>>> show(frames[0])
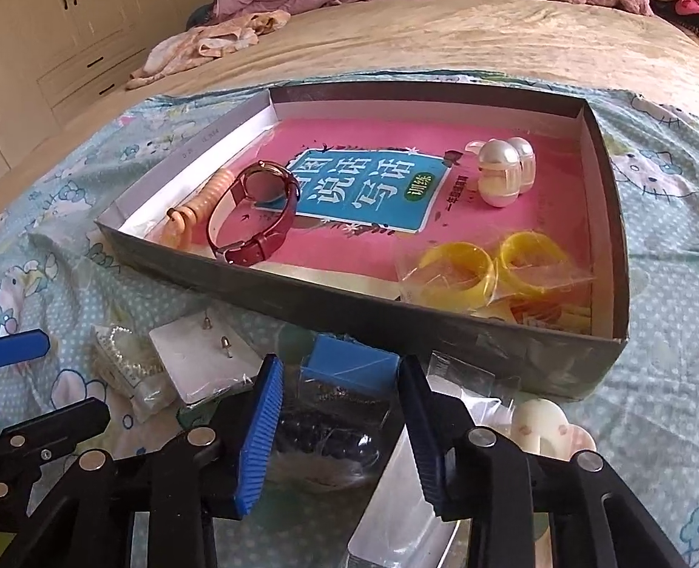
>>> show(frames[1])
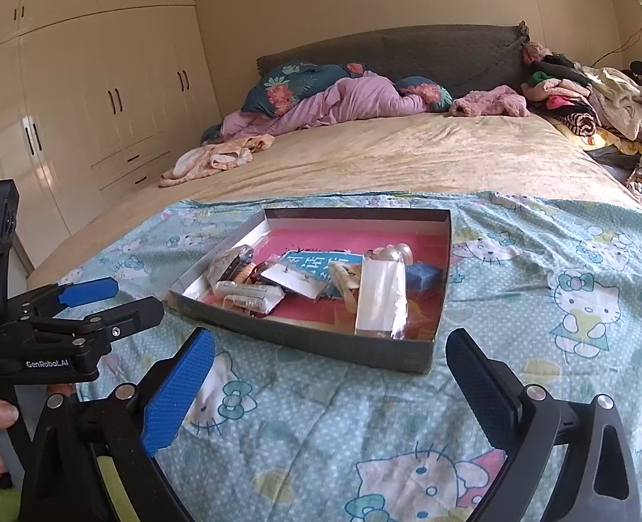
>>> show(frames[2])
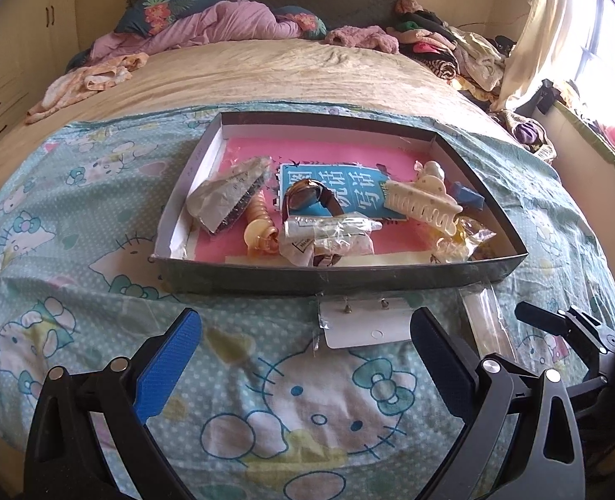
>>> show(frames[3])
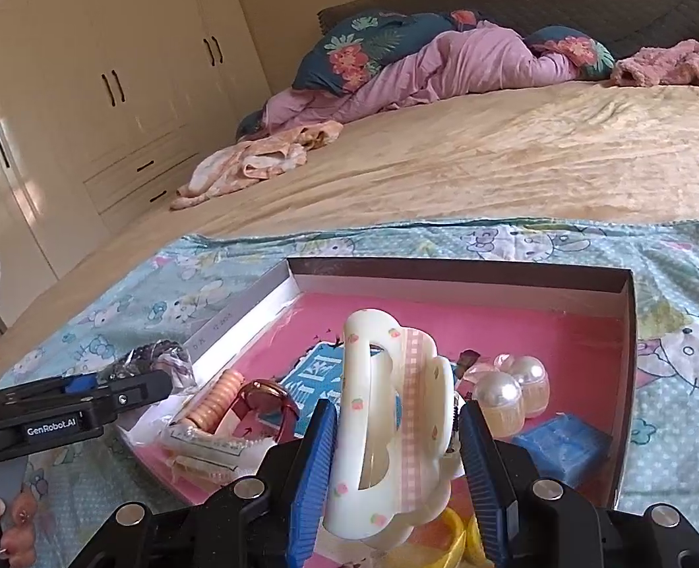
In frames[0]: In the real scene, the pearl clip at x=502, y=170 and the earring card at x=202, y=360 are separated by 17.5 cm, point to point.
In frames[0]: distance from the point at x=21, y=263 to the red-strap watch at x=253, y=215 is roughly 28.9 cm
